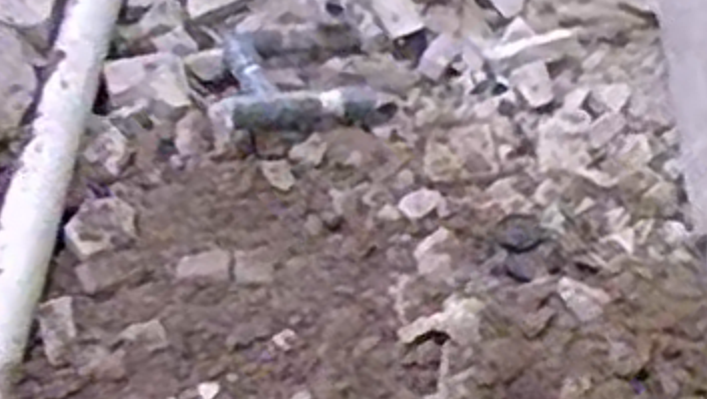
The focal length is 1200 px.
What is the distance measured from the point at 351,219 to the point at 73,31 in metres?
0.347

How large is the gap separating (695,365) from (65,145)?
1.932 feet

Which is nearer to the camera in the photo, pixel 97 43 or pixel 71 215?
pixel 71 215

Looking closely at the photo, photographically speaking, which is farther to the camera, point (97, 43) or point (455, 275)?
point (97, 43)

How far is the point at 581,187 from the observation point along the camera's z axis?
3.623ft

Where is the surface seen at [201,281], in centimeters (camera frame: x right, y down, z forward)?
(-12.9, 7.0, 103.7)

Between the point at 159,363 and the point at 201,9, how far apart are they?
431 millimetres

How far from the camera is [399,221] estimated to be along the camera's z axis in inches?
42.53

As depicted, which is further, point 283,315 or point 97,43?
point 97,43

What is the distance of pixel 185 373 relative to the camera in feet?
3.210

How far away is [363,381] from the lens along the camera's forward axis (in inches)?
37.62

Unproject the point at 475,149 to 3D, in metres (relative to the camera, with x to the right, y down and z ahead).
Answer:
(0.117, -0.048, 1.142)

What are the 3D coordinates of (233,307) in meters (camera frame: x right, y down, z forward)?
(-0.100, 0.090, 1.015)

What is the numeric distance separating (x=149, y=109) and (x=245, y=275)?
22.7cm

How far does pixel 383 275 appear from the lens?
1.025m

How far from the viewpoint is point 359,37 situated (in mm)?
1228

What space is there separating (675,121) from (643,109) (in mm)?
52

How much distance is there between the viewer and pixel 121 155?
3.685 ft

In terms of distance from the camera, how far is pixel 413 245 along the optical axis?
105.5 cm

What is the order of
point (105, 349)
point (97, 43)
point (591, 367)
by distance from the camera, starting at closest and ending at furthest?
1. point (591, 367)
2. point (105, 349)
3. point (97, 43)

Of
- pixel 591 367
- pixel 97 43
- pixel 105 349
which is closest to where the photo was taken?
pixel 591 367

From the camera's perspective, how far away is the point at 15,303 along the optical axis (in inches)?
39.60

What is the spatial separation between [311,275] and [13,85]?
34.3cm
